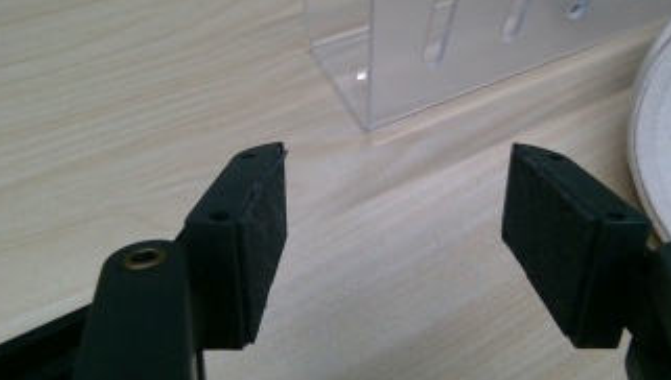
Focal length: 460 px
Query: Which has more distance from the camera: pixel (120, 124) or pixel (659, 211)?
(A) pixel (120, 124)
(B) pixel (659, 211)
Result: A
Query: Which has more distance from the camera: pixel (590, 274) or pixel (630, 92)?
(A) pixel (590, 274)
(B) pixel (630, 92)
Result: B
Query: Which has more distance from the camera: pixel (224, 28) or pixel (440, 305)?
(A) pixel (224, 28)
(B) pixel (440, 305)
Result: A
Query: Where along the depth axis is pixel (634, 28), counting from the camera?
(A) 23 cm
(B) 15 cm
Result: A
